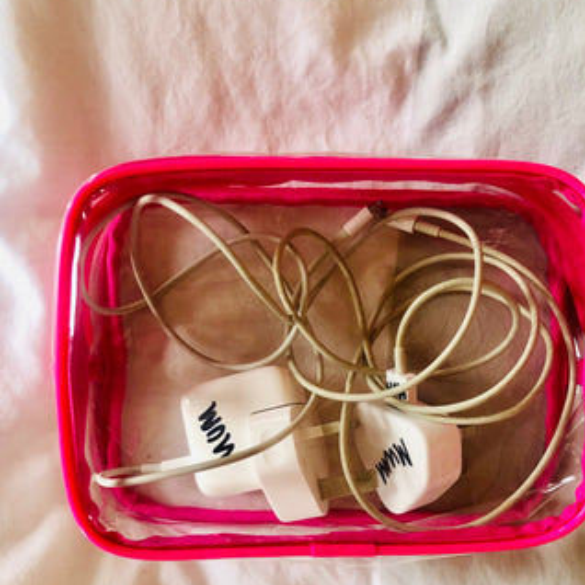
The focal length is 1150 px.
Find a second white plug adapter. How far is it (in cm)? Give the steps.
Pixel: (407, 455)
Endpoints: (357, 409), (446, 490)
Apparent size = √((446 - 357)² + (490 - 409)²) = 120 px
True size ≈ 4.2 cm
Distance = focal length × true size / apparent size = 1150 × 4.2 / 120 = 40.2 cm
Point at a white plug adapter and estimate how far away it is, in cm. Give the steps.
Pixel: (249, 427)
Endpoints: (206, 383), (319, 516)
Apparent size = √((319 - 206)² + (516 - 383)²) = 175 px
True size ≈ 6.2 cm
Distance = focal length × true size / apparent size = 1150 × 6.2 / 175 = 40.7 cm
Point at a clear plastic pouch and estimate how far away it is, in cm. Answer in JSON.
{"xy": [238, 328], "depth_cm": 42.7}
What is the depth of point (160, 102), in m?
0.410
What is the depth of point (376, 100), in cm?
41.3
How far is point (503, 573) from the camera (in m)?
0.433
